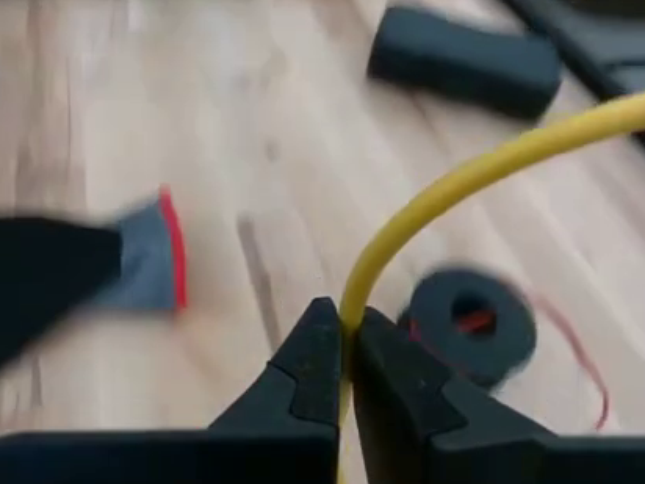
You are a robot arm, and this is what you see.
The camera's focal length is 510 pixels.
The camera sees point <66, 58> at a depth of 399 mm.
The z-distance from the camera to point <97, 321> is 267 mm.
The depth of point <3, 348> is 241 mm.
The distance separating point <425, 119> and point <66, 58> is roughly 298 mm.
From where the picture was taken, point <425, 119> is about 422 mm away.
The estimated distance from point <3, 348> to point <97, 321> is 45 mm.
